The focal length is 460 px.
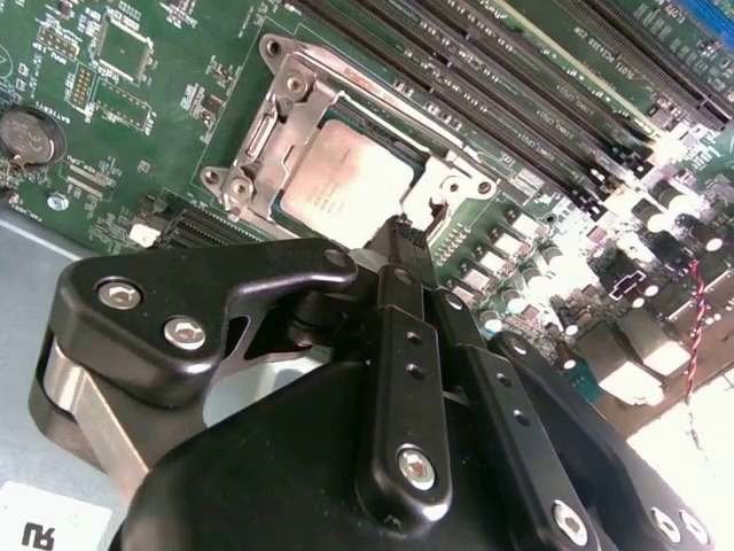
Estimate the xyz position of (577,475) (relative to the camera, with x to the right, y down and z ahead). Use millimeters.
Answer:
(45, 43, 95)

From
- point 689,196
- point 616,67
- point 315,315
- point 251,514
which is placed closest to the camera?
point 251,514

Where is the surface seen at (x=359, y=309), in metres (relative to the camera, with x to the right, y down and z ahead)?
(-0.002, 0.010, 0.116)

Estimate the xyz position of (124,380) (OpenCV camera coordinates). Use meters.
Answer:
(-0.038, 0.017, 0.071)

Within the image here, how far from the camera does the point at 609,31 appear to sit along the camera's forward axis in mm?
147

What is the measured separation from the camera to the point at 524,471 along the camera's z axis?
0.072 meters

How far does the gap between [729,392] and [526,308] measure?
0.082 meters

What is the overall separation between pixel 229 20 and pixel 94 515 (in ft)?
0.537

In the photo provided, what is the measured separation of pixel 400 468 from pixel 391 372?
2.0 centimetres

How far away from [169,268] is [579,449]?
9.2cm

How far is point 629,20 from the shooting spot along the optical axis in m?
0.144

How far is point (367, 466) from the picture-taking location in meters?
0.065

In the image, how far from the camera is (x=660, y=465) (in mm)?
186

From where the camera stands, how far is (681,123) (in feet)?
0.538

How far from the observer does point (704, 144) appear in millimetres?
170

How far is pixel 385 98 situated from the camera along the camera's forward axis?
163mm

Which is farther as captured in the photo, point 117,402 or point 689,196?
point 689,196

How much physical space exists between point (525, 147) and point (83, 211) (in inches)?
7.29

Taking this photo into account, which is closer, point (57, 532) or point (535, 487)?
point (535, 487)

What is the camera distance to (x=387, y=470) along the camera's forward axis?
63 mm

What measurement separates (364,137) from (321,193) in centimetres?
2.8

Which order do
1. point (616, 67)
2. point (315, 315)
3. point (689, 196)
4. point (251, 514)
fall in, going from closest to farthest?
point (251, 514), point (315, 315), point (616, 67), point (689, 196)

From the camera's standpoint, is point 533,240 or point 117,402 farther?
point 533,240
